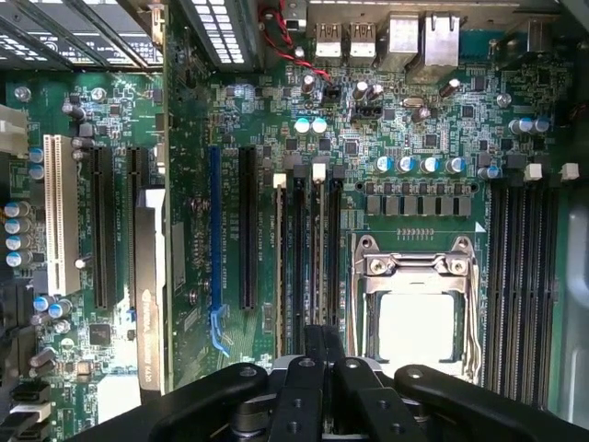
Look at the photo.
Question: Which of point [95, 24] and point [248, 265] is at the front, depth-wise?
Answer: point [95, 24]

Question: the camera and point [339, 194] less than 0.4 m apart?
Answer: yep

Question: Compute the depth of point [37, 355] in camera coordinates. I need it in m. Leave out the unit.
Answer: 0.201

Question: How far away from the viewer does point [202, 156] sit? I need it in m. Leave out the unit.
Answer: 0.177

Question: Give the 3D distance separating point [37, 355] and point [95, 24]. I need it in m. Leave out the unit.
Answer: 0.176

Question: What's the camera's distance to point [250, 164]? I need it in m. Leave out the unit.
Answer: 0.202

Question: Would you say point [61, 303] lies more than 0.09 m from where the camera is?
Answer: yep

